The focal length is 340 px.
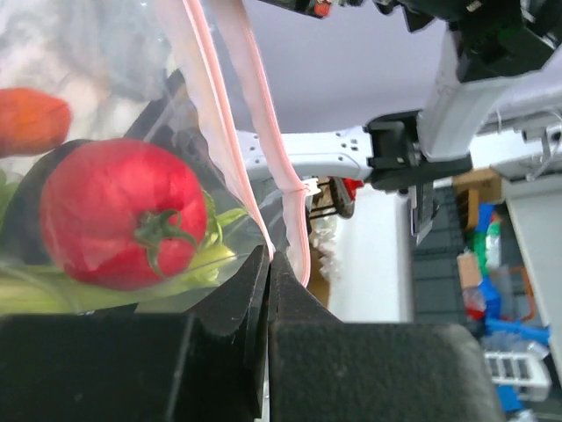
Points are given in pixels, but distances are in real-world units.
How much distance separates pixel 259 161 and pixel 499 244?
255.8 centimetres

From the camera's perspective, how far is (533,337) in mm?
1873

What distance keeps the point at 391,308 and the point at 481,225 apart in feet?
2.789

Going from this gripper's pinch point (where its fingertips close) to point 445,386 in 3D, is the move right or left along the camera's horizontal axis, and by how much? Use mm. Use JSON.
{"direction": "right", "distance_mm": 21}

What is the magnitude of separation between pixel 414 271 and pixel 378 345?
8.050 ft

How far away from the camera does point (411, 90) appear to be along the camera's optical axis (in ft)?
2.170

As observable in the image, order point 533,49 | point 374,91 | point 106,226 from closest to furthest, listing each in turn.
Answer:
1. point 106,226
2. point 533,49
3. point 374,91

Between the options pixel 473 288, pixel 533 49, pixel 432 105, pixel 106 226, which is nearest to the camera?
pixel 106 226

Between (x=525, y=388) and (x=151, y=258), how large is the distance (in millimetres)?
2157

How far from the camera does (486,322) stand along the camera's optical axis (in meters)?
2.015

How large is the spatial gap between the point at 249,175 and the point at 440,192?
242.6 cm

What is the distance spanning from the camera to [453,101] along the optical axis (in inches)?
12.39

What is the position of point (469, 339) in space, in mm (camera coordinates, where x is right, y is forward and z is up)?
(19, 34, -12)

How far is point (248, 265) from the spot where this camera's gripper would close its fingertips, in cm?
3.3

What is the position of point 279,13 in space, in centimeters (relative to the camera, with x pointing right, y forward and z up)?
(-0.6, 58.8, 34.7)

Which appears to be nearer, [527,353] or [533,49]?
[533,49]

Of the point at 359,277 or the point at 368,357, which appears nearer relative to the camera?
the point at 368,357

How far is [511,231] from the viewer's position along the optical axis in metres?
2.465

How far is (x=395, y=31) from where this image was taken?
0.577 metres

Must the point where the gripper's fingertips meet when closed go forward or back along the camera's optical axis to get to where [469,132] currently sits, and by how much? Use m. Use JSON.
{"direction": "forward", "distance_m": 0.217}

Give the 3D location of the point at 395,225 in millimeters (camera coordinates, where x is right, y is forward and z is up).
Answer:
(855, 2617, -78)

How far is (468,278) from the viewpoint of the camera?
6.968 ft

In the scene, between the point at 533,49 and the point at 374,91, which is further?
the point at 374,91

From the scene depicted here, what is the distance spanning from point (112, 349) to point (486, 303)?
2.440 m

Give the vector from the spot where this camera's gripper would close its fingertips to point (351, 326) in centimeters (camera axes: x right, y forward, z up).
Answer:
(1.3, -11.6, 0.8)

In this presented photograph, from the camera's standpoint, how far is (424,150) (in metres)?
0.427

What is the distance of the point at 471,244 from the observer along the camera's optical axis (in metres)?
2.310
